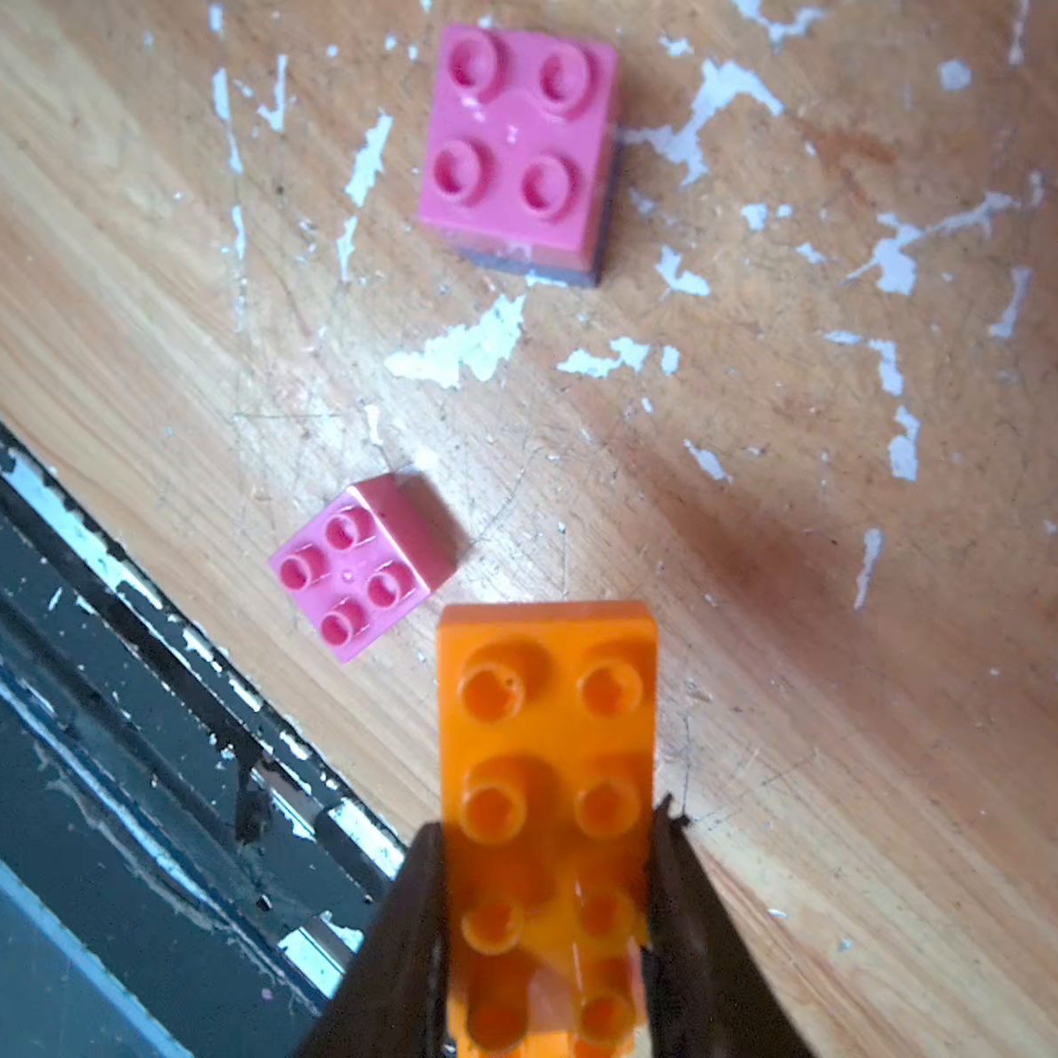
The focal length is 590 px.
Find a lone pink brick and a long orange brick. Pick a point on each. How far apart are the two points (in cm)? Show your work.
Lone pink brick: pixel (357, 563), depth ~ 14.3 cm
Long orange brick: pixel (546, 715), depth ~ 8.3 cm
Difference in the image plane ~ 4.8 cm
Depth difference = 14.3 - 8.3 = 6.0 cm
Distance = sqrt(difference in the image plane**2 + depth difference**2) = sqrt(4.8**2 + 6.0**2) = 7.7 cm
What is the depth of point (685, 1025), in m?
0.069
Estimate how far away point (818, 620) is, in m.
0.148
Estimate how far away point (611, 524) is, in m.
0.152
